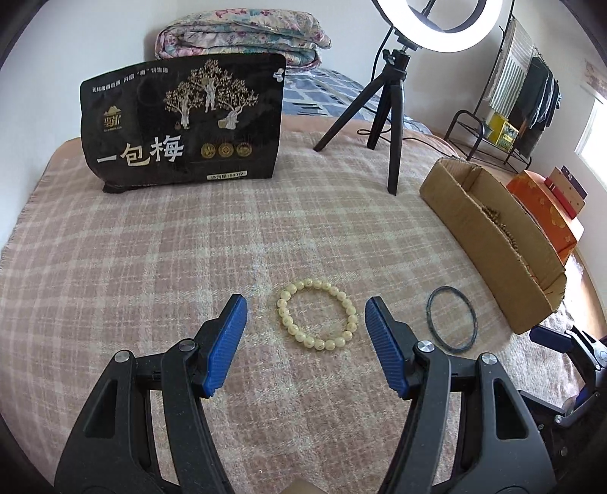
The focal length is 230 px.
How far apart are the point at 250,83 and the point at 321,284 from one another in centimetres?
20.2

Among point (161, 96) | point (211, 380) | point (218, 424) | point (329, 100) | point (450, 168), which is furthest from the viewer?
point (329, 100)

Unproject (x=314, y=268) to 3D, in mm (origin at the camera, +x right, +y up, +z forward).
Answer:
(9, -24, 201)

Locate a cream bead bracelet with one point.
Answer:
[318, 314]

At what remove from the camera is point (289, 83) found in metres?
0.726

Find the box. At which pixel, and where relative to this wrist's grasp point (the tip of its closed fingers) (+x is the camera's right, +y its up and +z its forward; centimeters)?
[489,243], offset (21.6, 3.0, 7.8)

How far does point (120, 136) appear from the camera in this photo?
0.573 ft

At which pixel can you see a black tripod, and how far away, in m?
(395,114), 0.263 m

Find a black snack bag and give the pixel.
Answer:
[182, 122]

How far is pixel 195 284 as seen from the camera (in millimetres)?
168

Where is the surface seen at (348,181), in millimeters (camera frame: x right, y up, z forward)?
(59, 78, 302)

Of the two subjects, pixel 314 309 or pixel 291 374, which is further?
pixel 314 309

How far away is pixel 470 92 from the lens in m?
1.483

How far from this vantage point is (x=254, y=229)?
8.55 inches

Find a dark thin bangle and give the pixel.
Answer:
(452, 320)

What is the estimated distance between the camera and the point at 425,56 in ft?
4.005

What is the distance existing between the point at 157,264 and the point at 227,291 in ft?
0.225

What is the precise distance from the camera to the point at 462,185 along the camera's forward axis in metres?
0.345

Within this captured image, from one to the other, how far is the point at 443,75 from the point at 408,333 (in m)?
2.230

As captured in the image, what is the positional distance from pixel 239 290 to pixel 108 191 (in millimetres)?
220

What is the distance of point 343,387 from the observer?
13.8 centimetres

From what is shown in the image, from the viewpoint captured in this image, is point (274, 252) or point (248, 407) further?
point (274, 252)
